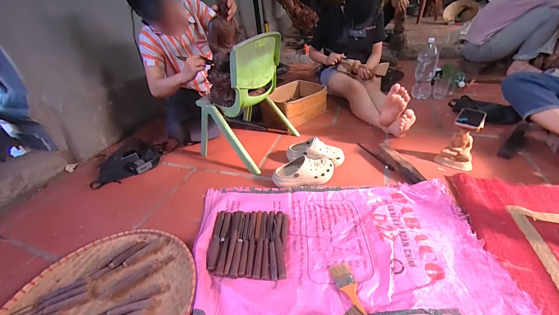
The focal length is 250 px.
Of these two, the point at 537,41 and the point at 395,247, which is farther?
the point at 537,41

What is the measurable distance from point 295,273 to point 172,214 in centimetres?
49.0

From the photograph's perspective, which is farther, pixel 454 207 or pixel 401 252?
pixel 454 207

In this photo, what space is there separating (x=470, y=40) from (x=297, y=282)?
198.1cm

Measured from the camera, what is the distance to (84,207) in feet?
2.921

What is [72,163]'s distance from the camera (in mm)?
1202

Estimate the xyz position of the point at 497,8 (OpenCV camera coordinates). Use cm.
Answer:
(136.8, -93.5, 154.0)

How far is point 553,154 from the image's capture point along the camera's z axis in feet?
3.119

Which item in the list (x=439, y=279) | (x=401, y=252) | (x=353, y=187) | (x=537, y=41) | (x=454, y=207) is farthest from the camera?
(x=537, y=41)

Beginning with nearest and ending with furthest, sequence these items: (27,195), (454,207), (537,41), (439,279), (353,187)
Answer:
1. (439,279)
2. (454,207)
3. (353,187)
4. (27,195)
5. (537,41)

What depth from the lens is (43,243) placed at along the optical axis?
79.8 cm

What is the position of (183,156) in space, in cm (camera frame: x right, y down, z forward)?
(-47.5, -0.7, 121.1)

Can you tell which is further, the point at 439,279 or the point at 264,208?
the point at 264,208

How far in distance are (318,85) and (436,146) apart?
2.254 ft

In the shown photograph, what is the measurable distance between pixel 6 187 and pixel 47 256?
1.493 feet

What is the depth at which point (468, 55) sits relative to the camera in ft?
5.571

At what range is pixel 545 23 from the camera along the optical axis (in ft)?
4.539

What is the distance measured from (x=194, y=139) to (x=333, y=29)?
1.235 m

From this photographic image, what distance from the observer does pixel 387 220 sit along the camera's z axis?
740mm

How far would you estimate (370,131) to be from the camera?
122.4cm

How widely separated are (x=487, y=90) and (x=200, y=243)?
1730 mm

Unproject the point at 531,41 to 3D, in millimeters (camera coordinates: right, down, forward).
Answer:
(1494, -689, 1457)

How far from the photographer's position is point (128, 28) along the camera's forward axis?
1.647 m
